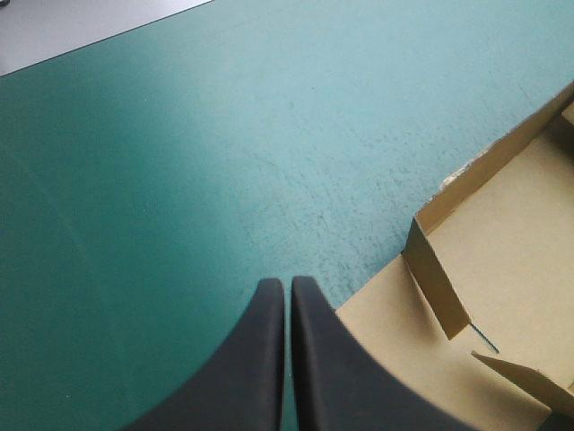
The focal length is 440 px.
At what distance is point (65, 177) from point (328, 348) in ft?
1.543

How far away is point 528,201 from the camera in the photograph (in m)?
0.420

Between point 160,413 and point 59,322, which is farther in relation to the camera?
point 59,322

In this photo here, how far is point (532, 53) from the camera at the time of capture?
502mm

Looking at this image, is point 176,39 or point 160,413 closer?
point 160,413

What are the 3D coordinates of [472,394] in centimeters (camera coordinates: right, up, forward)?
(15.2, -16.2, 36.0)

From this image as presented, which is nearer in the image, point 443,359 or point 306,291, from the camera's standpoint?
point 306,291

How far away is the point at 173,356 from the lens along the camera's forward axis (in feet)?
1.327

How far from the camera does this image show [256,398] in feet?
0.216

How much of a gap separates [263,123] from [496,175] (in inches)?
9.60

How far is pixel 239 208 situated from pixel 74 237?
0.170 m

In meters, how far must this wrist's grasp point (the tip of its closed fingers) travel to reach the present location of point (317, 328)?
0.032

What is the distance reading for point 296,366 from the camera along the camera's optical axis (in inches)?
3.99

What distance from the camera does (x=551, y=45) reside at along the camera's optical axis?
50.5 cm

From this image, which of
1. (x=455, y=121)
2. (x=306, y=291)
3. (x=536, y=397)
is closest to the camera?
(x=306, y=291)

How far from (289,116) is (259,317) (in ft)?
1.363

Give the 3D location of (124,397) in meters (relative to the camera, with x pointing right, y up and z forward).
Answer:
(-0.140, -0.180, 0.395)

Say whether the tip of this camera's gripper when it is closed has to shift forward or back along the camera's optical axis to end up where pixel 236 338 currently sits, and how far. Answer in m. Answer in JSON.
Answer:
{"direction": "back", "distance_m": 0.034}

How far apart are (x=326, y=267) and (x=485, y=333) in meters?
0.146

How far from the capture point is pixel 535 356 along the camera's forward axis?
36.6 centimetres

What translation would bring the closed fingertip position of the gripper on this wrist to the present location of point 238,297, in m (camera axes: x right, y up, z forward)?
(-0.045, -0.067, 0.301)

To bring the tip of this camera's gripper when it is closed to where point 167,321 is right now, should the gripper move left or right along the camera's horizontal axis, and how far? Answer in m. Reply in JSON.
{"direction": "left", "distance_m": 0.110}

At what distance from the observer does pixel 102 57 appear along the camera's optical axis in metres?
0.542

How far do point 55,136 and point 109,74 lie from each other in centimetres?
9.7

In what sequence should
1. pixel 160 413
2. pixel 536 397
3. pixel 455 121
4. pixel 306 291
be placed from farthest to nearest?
pixel 455 121 → pixel 536 397 → pixel 306 291 → pixel 160 413

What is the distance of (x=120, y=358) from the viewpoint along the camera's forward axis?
1.336ft

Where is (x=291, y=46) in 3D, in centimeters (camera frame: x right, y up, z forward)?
(1.0, 17.6, 53.0)
